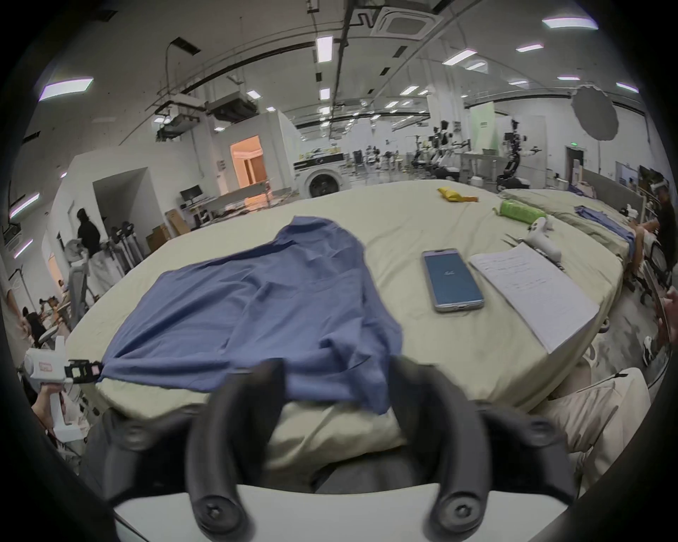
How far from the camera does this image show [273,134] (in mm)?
5613

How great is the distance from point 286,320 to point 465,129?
26.569ft

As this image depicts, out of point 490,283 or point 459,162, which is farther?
point 459,162

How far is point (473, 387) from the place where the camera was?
14.2cm

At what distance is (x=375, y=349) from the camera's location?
0.652ft

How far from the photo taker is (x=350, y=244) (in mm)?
403

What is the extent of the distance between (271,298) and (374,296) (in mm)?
161

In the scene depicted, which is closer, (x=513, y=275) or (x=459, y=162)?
(x=513, y=275)

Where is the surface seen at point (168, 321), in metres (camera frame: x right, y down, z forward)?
(-0.345, 0.100, 0.300)

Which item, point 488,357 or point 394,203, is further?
point 394,203

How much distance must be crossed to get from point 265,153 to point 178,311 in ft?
24.015

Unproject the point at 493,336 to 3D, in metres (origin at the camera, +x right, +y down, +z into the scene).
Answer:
(0.177, 0.075, 0.178)

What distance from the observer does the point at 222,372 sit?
0.205 metres

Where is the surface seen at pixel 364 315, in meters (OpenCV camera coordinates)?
(0.032, 0.054, 0.242)

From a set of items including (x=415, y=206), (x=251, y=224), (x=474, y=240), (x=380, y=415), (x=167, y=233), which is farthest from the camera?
(x=167, y=233)

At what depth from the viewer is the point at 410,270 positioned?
1.060 feet

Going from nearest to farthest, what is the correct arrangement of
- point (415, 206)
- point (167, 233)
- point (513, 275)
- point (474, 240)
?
point (513, 275)
point (474, 240)
point (415, 206)
point (167, 233)

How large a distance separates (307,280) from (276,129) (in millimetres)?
7417

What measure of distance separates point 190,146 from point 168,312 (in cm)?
768.4

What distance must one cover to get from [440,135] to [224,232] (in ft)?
17.290

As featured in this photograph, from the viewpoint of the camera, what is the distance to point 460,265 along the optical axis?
0.963 ft

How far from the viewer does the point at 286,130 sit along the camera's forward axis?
19.986 feet

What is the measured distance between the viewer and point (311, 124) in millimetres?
7053
